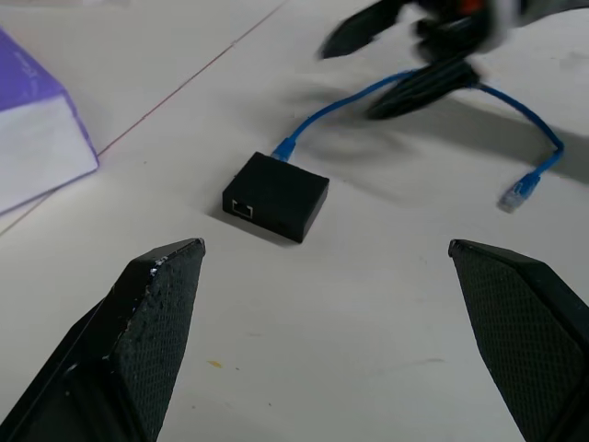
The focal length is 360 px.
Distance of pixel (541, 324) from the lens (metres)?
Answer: 0.066 metres
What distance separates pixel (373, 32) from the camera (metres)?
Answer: 0.268 metres
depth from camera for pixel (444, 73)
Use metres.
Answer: 0.219 metres
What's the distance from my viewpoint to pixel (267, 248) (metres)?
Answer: 0.212 metres
